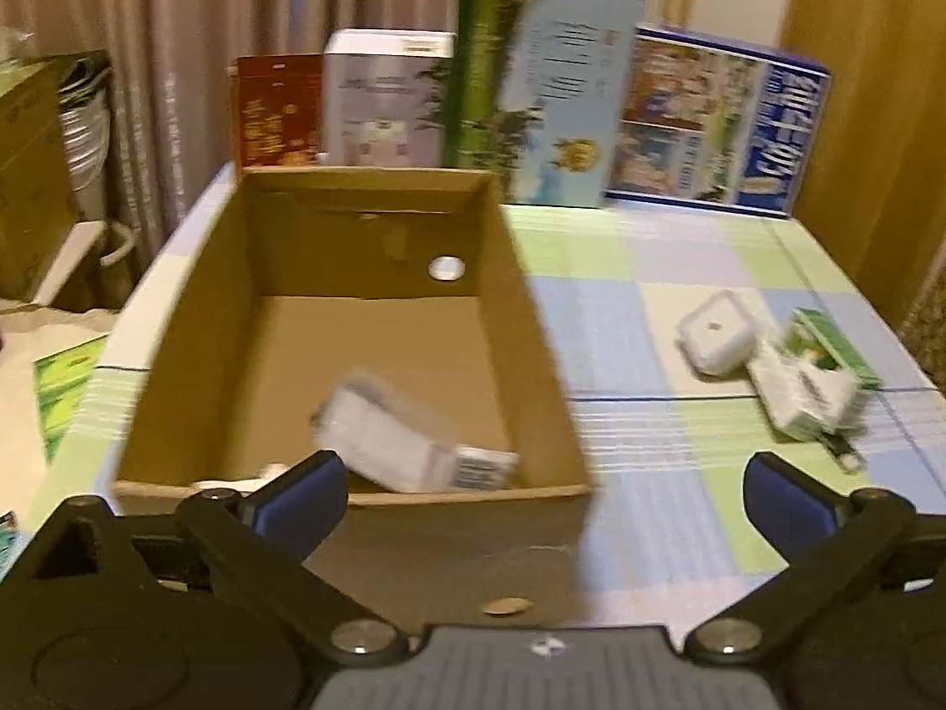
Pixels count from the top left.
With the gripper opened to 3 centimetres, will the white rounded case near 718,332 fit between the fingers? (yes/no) no
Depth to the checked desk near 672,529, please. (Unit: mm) 394 millimetres
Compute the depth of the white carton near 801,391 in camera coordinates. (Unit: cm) 47.9 centimetres
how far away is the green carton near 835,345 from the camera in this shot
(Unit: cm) 49.0 centimetres
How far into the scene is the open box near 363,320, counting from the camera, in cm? 52.6 centimetres
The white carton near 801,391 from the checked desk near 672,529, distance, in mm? 171 millimetres
